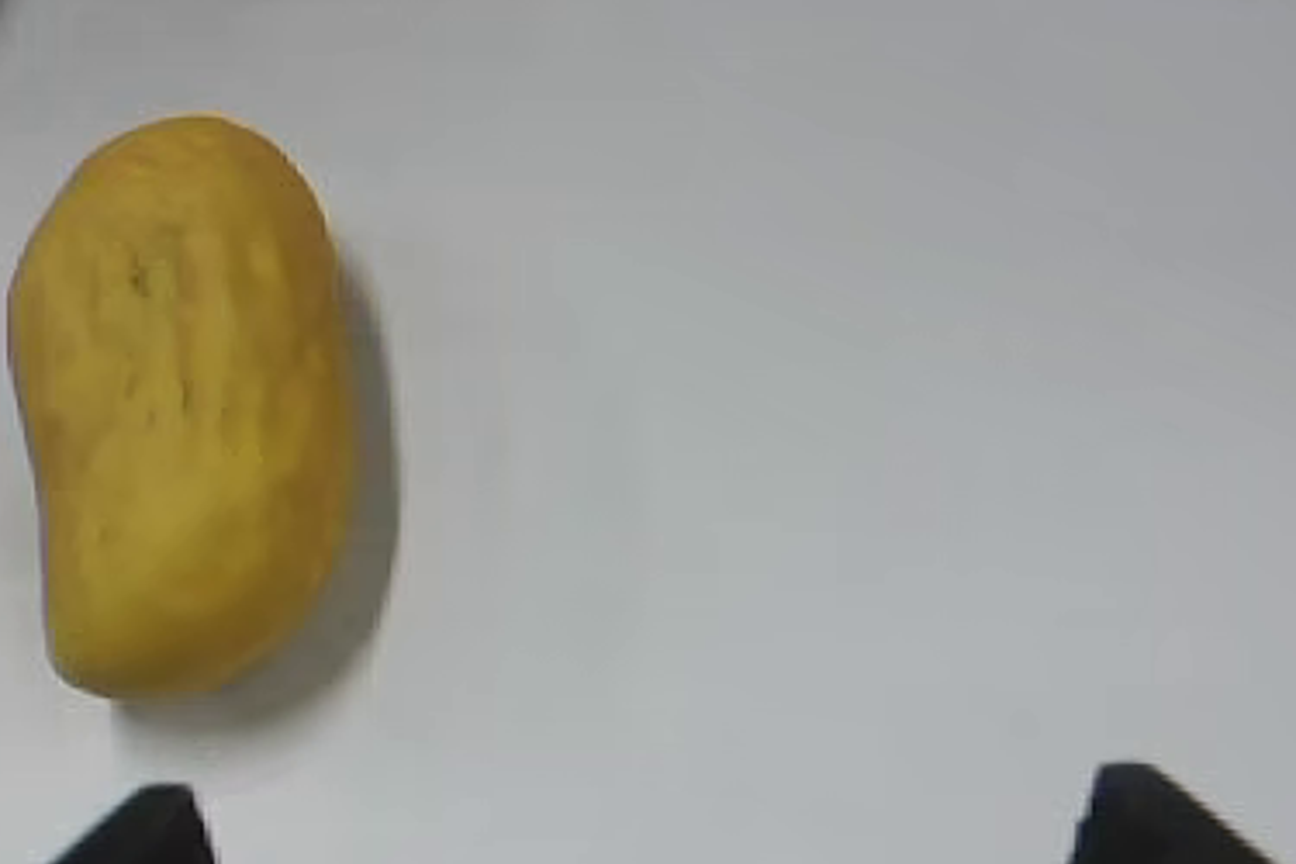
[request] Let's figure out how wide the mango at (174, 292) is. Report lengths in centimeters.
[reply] Somewhere near 5.8cm.
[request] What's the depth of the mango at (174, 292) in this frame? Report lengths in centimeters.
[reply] Roughly 30.5cm from the viewpoint.
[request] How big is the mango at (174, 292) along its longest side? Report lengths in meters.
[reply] Best guess, 0.108m.
